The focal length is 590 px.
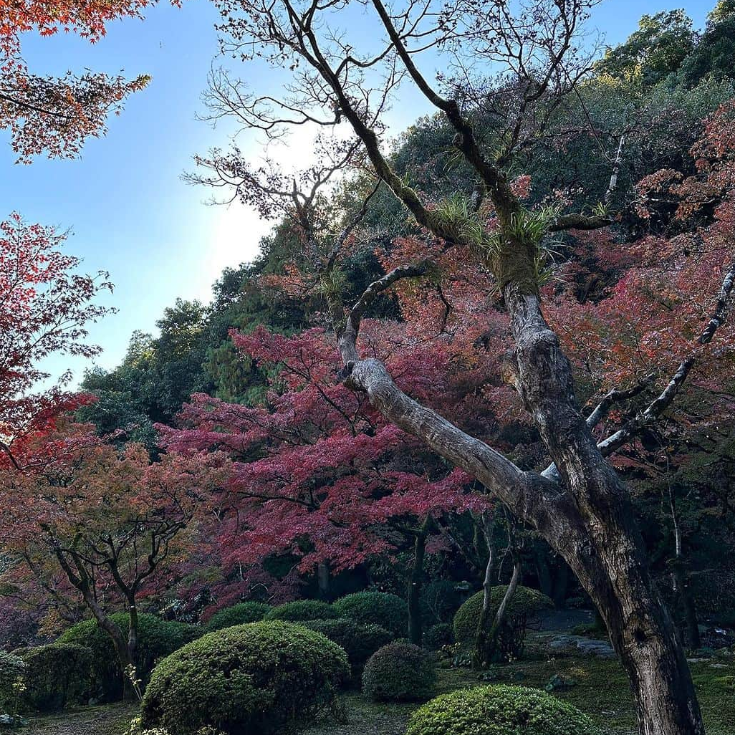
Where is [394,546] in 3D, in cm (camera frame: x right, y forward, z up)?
(38, 827, -252)

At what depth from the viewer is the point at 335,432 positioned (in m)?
8.85

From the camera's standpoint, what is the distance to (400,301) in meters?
9.23

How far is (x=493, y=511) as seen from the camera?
26.8 ft

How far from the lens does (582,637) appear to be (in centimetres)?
861

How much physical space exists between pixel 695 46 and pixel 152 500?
2028 centimetres

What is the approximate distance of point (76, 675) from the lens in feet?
24.4

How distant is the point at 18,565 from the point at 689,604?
9.78 meters

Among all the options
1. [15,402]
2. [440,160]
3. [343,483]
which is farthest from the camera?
[440,160]

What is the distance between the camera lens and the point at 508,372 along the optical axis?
354cm

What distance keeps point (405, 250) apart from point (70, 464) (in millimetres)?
5846

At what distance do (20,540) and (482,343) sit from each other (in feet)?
22.6

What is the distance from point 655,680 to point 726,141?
7953 millimetres

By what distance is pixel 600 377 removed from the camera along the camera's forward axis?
6221mm

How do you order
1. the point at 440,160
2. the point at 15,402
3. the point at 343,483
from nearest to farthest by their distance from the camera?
the point at 15,402 < the point at 343,483 < the point at 440,160

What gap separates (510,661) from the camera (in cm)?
752

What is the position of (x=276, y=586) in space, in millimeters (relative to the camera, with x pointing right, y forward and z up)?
(-1533, 9916, -3700)

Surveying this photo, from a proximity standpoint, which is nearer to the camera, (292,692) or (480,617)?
(292,692)

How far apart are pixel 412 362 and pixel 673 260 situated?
13.1 ft

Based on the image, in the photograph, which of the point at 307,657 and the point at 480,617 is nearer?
the point at 307,657

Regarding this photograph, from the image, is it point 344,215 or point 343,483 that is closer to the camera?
point 343,483

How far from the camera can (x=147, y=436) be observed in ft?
49.8

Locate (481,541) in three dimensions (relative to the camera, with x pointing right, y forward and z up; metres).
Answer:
(2.03, 10.53, -3.11)
